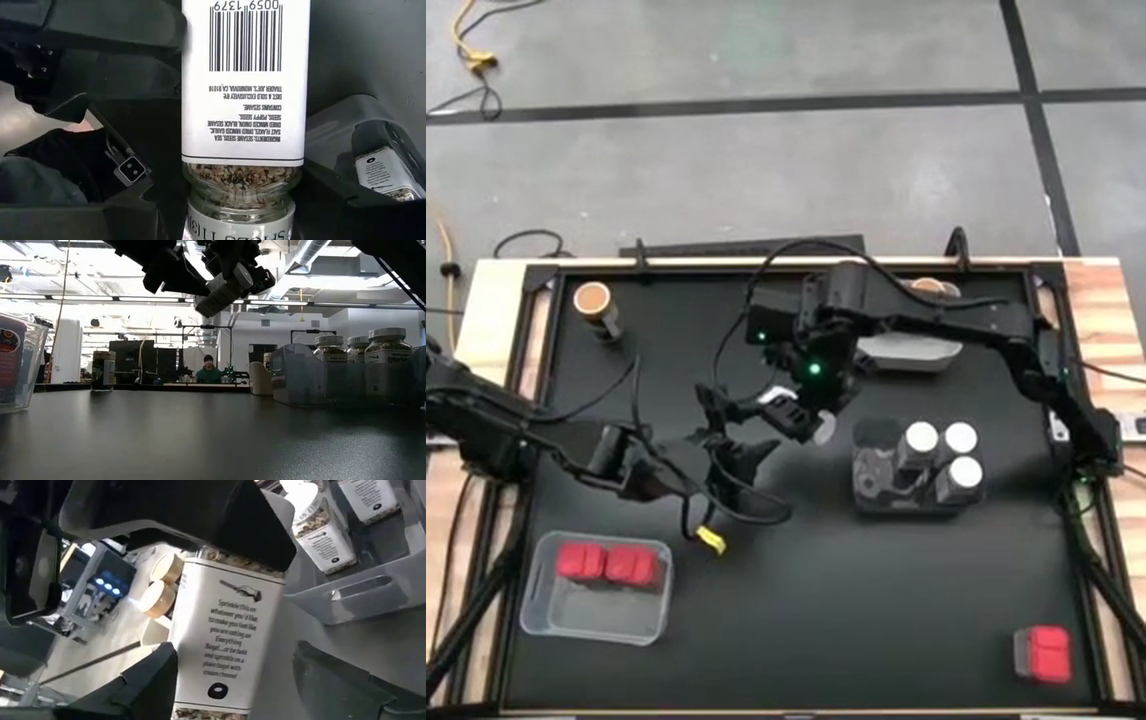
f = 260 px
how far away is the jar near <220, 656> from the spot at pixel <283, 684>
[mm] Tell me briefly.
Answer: The distance is about 225 mm.
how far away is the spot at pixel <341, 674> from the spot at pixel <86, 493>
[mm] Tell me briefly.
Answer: The distance is about 90 mm.
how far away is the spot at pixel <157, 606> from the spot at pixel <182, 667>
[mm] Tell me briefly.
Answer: The distance is about 290 mm.
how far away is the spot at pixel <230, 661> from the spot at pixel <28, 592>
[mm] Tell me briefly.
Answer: The distance is about 89 mm.
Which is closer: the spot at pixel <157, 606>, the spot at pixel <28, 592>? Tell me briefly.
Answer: Pretty sure it's the spot at pixel <28, 592>.
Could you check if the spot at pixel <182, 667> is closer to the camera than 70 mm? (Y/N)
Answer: N
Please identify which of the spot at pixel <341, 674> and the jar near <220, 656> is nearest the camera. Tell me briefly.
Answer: Closer: the spot at pixel <341, 674>
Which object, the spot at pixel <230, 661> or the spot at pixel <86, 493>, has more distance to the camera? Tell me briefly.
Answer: I'd go with the spot at pixel <230, 661>.
